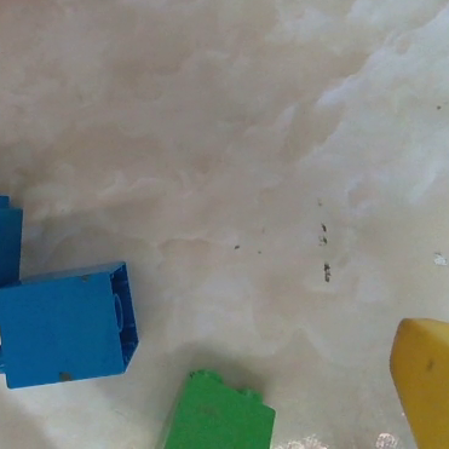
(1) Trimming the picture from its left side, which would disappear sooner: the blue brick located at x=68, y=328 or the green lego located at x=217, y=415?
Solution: The blue brick
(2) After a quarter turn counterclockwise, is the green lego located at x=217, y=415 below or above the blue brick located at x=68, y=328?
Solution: Above
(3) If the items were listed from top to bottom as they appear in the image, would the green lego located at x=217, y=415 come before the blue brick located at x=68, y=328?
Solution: No
